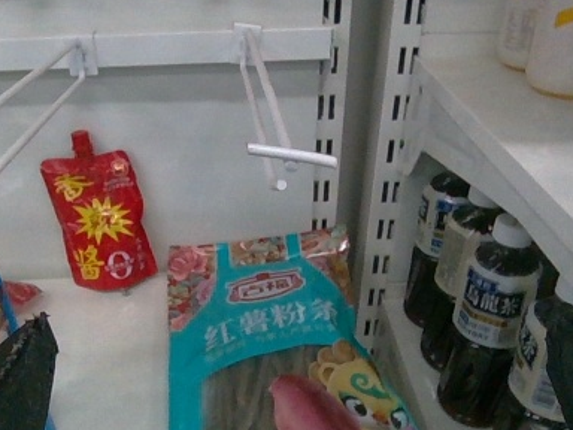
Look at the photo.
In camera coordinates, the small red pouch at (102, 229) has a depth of 24 inches.
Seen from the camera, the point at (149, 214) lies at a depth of 25 inches.
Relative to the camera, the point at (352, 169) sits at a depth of 27 inches.
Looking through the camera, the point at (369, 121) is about 26 inches away.
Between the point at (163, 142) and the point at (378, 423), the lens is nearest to the point at (378, 423).
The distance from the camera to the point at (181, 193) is 25 inches.
